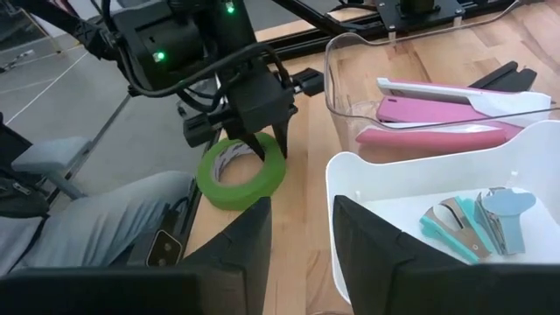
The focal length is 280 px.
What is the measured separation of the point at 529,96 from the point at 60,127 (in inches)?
130.95

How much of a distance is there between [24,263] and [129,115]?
2157mm

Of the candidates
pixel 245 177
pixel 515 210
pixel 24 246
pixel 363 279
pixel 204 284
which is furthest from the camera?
pixel 24 246

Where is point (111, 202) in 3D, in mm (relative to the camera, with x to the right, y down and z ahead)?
(-421, 110, 714)

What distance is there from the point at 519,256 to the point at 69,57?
509.3 centimetres

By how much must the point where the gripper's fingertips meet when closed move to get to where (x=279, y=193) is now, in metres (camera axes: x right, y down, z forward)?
(-0.008, 0.024, 0.241)

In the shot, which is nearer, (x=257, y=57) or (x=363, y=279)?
(x=363, y=279)

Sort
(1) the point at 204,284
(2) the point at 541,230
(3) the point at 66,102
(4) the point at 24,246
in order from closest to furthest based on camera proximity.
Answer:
(1) the point at 204,284 < (2) the point at 541,230 < (4) the point at 24,246 < (3) the point at 66,102

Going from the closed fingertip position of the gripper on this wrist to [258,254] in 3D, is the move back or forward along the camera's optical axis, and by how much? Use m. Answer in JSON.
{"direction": "back", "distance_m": 0.039}

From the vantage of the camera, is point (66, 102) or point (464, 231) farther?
point (66, 102)

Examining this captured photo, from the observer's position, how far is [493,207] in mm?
218

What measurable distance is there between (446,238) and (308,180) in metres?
0.16

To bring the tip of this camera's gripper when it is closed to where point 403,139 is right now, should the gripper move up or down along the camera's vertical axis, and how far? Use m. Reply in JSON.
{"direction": "up", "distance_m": 0.040}

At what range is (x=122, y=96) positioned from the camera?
107.41 inches

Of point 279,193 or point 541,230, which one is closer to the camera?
point 541,230

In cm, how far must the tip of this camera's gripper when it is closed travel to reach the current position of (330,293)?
18.5

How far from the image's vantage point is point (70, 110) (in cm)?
283.9

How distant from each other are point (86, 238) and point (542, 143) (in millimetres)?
816

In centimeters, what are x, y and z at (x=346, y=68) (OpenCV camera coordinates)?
(12.2, -15.8, 49.2)

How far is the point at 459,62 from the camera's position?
0.42 meters

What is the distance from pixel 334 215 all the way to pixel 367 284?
28 mm

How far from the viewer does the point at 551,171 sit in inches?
9.27

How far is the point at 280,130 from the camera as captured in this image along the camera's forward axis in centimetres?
33.7

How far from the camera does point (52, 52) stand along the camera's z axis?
4257mm

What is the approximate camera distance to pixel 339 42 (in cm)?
53.5

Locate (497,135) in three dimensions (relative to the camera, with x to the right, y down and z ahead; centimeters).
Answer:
(20.3, -2.2, 25.7)

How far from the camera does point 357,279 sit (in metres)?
0.08
